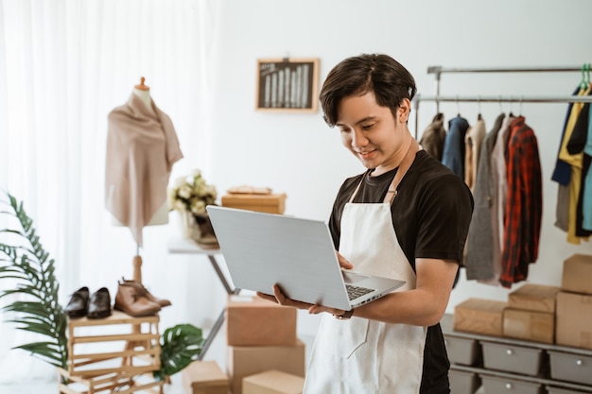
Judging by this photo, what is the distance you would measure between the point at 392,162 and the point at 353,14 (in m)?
2.93

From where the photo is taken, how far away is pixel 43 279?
2852 mm

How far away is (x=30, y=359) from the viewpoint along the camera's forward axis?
11.4ft

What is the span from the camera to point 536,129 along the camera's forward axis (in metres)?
3.70

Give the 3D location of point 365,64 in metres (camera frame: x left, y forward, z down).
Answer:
(-0.13, 1.29, -0.26)

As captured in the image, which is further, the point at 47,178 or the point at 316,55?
the point at 316,55

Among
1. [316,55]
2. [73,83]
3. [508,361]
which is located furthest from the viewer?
[316,55]

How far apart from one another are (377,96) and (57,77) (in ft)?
8.45

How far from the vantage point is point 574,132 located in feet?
9.46

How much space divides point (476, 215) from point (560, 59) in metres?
1.24

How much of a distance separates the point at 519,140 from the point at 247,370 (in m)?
1.65

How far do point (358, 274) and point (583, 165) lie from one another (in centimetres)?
195

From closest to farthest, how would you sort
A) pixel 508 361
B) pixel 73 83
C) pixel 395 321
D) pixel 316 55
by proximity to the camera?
pixel 395 321 < pixel 508 361 < pixel 73 83 < pixel 316 55

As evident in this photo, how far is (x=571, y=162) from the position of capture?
2.92 m

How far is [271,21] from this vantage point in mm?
4312

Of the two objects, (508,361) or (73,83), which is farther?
(73,83)

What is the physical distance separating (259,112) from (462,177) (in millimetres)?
1739

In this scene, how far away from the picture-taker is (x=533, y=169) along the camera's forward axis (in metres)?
2.98

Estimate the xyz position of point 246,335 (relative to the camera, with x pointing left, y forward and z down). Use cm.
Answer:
(24, 320, 67)

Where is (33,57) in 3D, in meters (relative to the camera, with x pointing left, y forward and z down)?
(1.31, 3.32, -0.70)

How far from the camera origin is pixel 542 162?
3689mm

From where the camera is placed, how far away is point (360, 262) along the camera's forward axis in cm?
142

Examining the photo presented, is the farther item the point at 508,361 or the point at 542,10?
the point at 542,10
